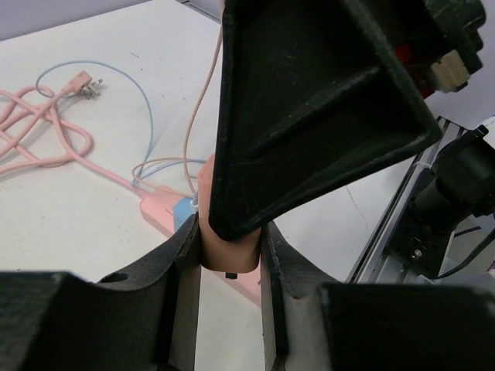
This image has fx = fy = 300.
(1) From the tips of the fingers, how far is it to the pink end plug at (81, 81)?
a. 968 mm
b. 441 mm
Solution: b. 441 mm
